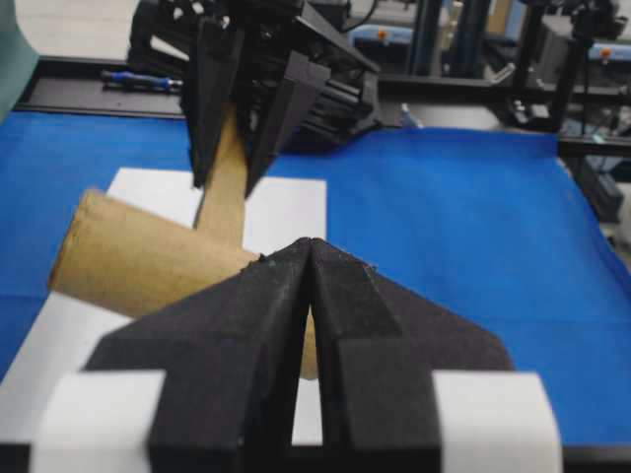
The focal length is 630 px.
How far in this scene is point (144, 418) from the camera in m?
0.068

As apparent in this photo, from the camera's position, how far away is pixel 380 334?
0.089 m

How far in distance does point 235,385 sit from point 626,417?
0.461m

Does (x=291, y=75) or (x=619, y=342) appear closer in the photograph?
(x=291, y=75)

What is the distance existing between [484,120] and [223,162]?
1.995 feet

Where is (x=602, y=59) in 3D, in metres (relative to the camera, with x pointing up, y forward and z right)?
(0.727, 2.611, 1.251)

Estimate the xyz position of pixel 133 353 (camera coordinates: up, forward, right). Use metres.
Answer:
(-0.016, 0.082, -0.022)

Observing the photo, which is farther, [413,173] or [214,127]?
[413,173]

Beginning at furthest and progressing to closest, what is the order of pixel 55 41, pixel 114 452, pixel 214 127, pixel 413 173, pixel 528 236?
pixel 55 41 → pixel 413 173 → pixel 528 236 → pixel 214 127 → pixel 114 452

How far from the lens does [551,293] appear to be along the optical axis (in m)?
0.559

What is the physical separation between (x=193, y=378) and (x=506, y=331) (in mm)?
480

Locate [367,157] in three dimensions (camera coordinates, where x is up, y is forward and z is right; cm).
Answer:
(9.0, 74.3, 7.5)

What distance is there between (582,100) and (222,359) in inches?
36.93

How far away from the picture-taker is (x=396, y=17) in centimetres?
277.2

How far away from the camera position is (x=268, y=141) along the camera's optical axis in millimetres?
346

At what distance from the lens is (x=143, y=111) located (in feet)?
2.642

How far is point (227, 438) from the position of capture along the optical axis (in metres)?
0.066

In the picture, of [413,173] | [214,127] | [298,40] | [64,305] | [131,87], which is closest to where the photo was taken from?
[214,127]

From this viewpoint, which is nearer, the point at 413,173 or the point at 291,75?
the point at 291,75

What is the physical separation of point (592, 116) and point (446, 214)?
1.359 ft

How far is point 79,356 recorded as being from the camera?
45.9 centimetres

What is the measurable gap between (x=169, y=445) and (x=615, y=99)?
98.7cm

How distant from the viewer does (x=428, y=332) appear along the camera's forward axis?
3.72 inches
